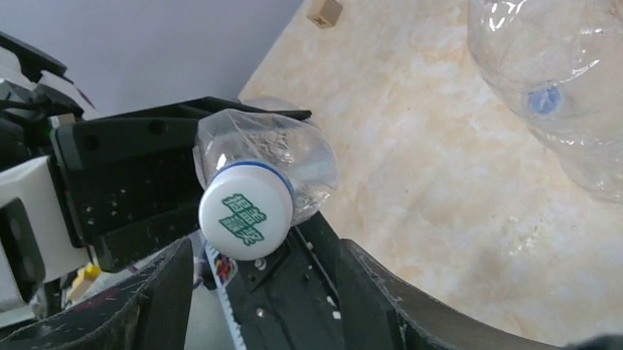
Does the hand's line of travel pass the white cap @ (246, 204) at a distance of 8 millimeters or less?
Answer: no
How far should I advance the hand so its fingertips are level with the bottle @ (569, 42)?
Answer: About 6.1 centimeters, forward only.
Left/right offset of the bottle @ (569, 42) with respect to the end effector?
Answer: Should be 11.1 centimeters right.
